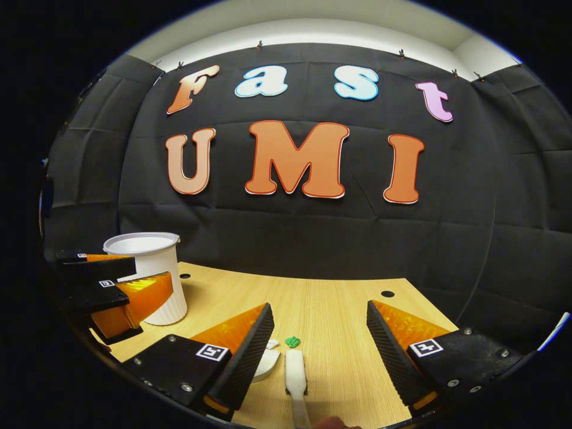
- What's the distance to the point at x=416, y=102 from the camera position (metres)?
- roughly 0.593 m
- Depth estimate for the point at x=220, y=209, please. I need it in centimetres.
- roughly 78.5 cm
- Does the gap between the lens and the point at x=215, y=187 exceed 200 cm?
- no
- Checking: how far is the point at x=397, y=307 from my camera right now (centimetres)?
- roughly 50.8 cm
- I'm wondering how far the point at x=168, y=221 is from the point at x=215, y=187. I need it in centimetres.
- roughly 33.6 cm
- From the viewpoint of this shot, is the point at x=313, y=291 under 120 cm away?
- yes
